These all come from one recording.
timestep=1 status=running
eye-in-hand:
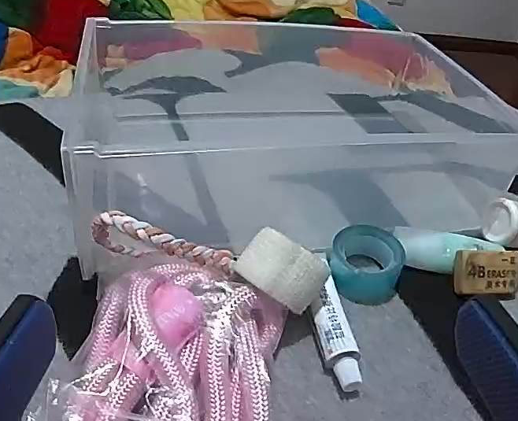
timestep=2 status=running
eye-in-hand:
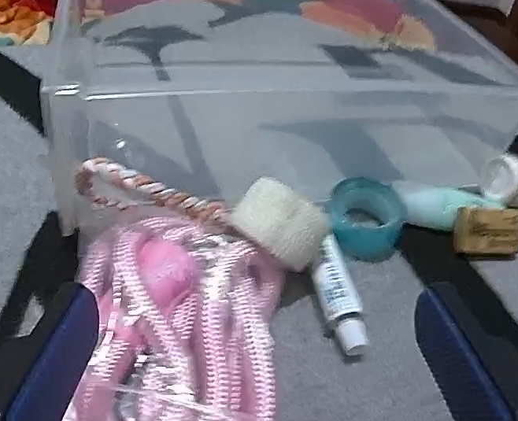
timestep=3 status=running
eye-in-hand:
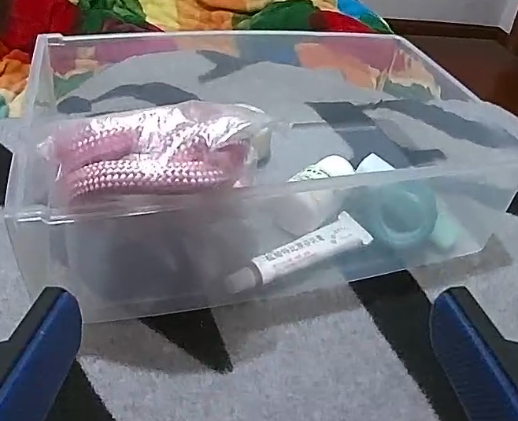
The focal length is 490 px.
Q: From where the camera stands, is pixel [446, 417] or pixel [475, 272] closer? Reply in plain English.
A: Pixel [446, 417].
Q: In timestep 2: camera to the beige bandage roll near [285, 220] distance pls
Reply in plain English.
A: Its depth is about 182mm.
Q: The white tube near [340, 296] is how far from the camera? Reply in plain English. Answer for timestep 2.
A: The camera is 190mm from the white tube near [340, 296].
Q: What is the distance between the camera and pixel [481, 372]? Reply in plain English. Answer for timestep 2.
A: Depth: 79mm.
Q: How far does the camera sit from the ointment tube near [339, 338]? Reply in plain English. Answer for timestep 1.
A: Roughly 200mm.
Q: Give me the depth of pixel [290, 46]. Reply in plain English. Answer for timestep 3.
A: The camera is 309mm from pixel [290, 46].
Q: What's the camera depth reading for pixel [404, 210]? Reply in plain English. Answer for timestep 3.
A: About 214mm from the camera.
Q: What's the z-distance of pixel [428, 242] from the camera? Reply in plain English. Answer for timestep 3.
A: Maybe 241mm.
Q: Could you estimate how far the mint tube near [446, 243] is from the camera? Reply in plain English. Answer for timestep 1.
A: It's roughly 255mm from the lens.
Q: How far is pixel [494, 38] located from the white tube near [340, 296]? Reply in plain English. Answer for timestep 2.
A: My estimate is 2352mm.
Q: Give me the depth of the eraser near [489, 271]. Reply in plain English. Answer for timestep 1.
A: Depth: 239mm.
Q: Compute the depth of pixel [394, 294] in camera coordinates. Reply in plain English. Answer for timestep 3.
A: The camera is 242mm from pixel [394, 294].
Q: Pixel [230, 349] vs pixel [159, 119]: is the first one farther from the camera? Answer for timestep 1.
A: No
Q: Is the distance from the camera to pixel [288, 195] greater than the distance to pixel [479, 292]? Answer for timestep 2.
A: No
